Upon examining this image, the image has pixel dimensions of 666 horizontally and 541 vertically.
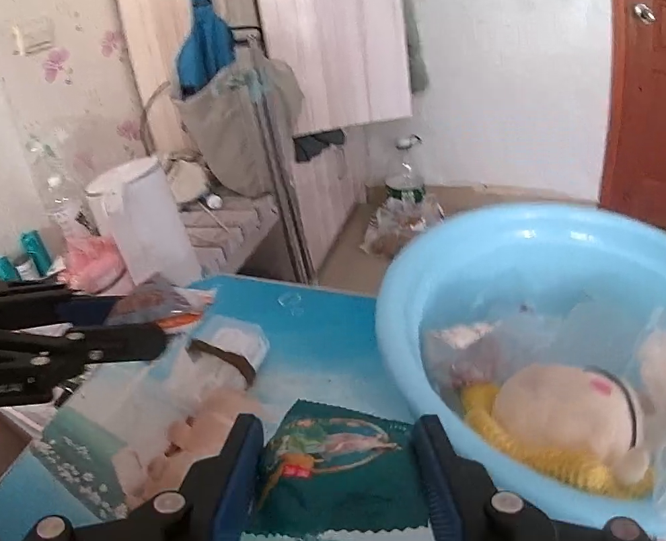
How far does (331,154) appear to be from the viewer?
1.256 metres

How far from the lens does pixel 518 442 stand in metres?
0.140

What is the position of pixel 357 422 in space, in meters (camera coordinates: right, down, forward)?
(0.007, 0.046, 0.120)

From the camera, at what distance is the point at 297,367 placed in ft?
1.025

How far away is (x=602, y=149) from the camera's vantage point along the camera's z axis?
1.306 m

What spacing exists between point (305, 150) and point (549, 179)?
1038 mm

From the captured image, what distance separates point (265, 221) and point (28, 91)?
2.129ft

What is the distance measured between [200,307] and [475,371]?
0.148 metres

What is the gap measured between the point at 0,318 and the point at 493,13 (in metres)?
1.565

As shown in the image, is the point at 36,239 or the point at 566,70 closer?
the point at 36,239

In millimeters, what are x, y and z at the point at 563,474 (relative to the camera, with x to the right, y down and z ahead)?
(82, 70, 116)

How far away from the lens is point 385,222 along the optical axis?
59.31 inches

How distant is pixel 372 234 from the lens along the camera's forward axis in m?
1.491

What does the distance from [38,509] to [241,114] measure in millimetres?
765

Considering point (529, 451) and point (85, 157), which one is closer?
point (529, 451)

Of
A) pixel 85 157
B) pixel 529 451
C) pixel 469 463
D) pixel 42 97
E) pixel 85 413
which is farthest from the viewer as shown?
pixel 85 157

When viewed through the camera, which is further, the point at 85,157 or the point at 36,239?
the point at 85,157

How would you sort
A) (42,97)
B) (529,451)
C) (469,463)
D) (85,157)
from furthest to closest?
(85,157)
(42,97)
(529,451)
(469,463)

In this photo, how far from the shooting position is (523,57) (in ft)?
4.053

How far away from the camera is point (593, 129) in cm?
128.0

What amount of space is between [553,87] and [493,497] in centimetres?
159.4

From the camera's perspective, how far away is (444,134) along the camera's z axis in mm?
1513

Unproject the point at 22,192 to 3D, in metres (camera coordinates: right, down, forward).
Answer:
(-0.664, -0.190, 0.694)
